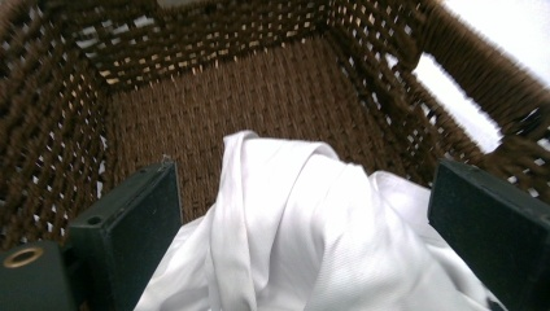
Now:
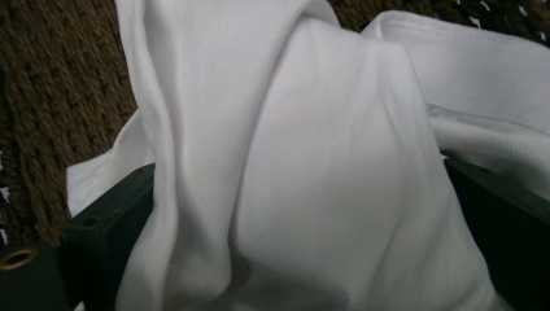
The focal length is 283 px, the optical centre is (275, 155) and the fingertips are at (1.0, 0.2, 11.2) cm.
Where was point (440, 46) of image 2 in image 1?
[409, 195]
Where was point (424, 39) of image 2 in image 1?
[400, 190]
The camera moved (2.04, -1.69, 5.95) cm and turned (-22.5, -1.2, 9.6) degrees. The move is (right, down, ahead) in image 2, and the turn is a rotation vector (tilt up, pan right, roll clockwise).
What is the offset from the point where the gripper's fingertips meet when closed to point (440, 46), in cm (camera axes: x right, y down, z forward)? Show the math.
Same point in image 1: (409, 195)
Lens distortion: small
With the camera's turn undone = (409, 195) rotated by (22.5, 1.2, -9.6) degrees = (417, 57)
Disparity in x = 417 - 440 = -23 px
Pixels from centre = 417 - 275 = 142 px
Depth = (focal length × move right - pixels from centre × move ahead) / disparity = (283 × 2.04 - 142 × 5.95) / (-23) = (577.32 - 844.9) / (-23) = -267.58 / (-23) = 11.6 cm
Right of the camera = (x - centre x) × depth / focal length = (440 - 275) × 11.6 / 283 = 6.8 cm
Down from the camera = (y - centre y) × depth / focal length = (46 - 155) × 11.6 / 283 = -4.5 cm
Offset = (right, down, depth) - fingertips = (6.8, -4.5, 11.6) - (1.0, 0.2, 11.2) = (5.8, -4.7, 0.4) cm
Would closing now pinch that exact spot? no
